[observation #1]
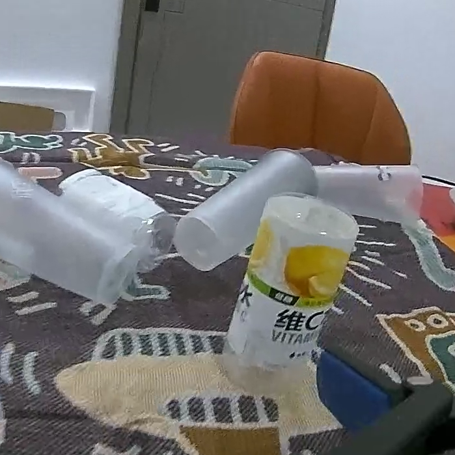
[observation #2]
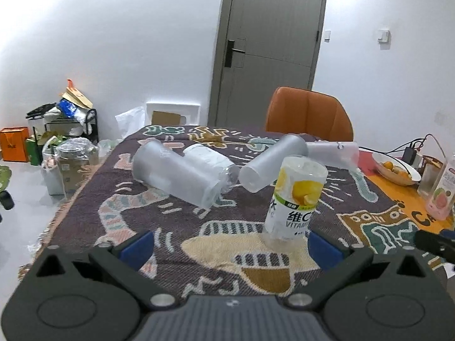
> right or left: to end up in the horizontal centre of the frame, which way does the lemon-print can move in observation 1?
left
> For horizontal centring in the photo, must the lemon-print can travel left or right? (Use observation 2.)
left
